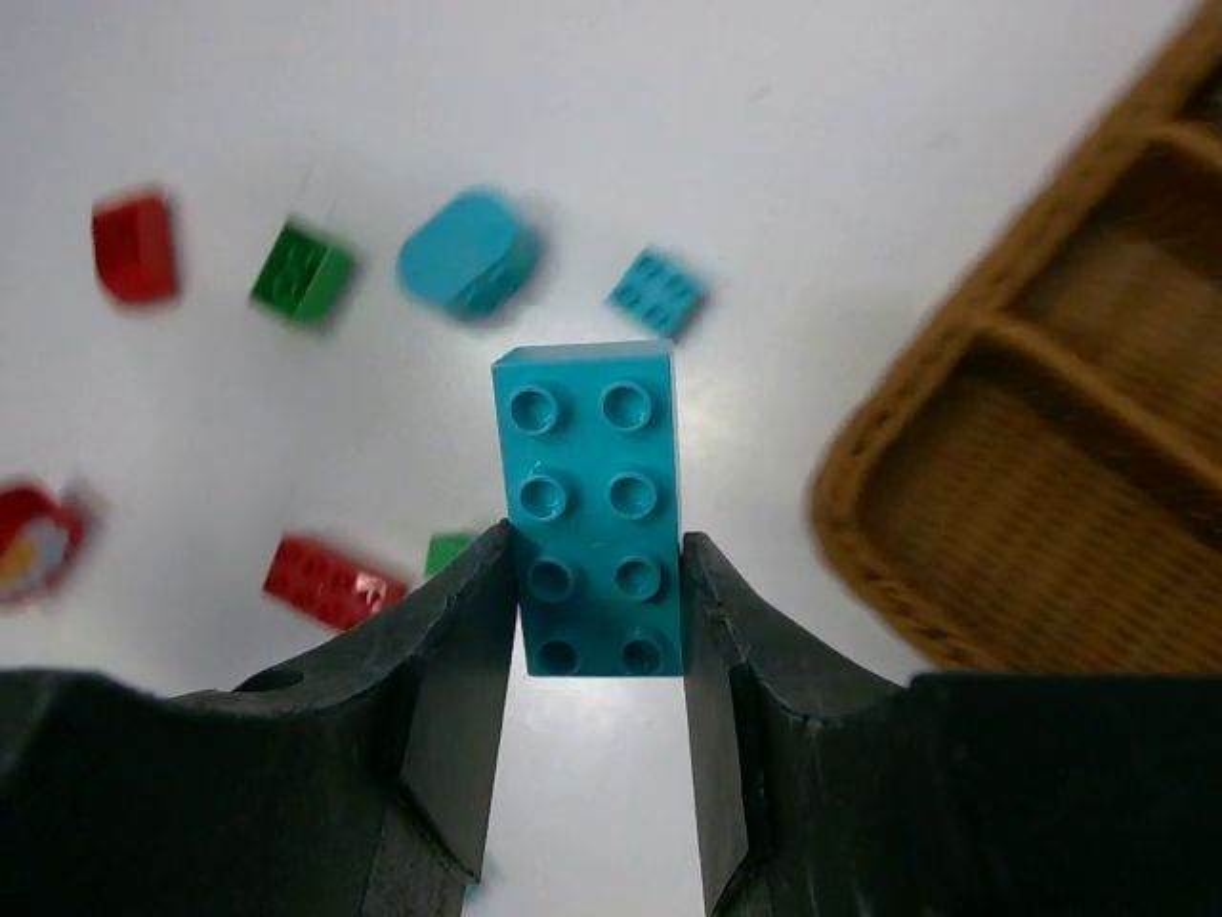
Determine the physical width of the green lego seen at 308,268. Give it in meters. 0.036 meters
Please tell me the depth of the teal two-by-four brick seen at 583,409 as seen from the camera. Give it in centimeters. 13.2 centimeters
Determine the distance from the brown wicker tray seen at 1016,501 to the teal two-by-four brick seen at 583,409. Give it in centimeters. 23.0 centimeters
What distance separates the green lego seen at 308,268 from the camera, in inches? 14.0 inches
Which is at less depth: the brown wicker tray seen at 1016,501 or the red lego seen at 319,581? The brown wicker tray
